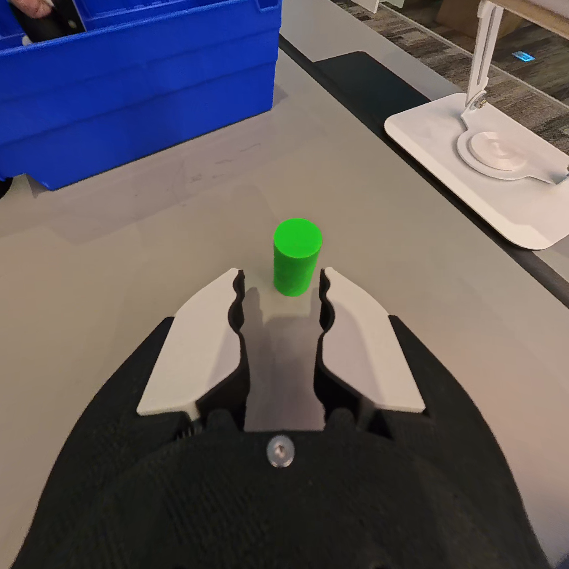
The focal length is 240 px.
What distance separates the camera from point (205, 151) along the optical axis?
0.888 ft

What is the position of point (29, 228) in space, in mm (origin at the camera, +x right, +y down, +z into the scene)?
(-233, -52, 218)

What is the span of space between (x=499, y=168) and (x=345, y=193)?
0.172m

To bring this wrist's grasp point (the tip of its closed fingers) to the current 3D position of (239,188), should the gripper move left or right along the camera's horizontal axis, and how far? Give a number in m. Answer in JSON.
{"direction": "left", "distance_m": 0.045}

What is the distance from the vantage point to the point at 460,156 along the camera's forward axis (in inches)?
10.70

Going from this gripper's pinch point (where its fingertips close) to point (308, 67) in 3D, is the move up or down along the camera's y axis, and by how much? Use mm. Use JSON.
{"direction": "up", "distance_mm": 317}

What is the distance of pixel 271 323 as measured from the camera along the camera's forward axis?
0.189 meters

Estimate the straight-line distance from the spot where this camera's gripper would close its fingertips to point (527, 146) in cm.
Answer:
35.9

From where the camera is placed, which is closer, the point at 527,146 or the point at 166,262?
the point at 166,262

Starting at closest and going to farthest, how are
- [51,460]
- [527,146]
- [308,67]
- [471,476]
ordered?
[471,476]
[51,460]
[527,146]
[308,67]

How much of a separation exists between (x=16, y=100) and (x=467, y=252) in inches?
15.03

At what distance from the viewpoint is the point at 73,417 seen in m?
0.156

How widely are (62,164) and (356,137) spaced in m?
0.310

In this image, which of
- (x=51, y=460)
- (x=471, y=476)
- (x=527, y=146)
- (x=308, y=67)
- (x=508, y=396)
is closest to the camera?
(x=471, y=476)

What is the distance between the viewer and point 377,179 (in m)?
0.261

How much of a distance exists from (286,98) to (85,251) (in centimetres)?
30.3

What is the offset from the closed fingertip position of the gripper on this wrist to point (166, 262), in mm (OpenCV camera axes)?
(-101, -12, 63)

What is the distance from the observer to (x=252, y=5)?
20.8 cm

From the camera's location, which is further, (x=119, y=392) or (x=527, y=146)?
(x=527, y=146)

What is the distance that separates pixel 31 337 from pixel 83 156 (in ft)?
0.549

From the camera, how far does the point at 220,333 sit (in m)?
0.085

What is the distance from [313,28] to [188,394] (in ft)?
1.942

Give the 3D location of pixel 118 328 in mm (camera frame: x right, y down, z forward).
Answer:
(-127, 34, 182)

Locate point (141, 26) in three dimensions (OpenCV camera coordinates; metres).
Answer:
(-0.107, -0.192, 0.178)

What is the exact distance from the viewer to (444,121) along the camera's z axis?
30.4 centimetres

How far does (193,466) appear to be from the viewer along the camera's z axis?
48 millimetres
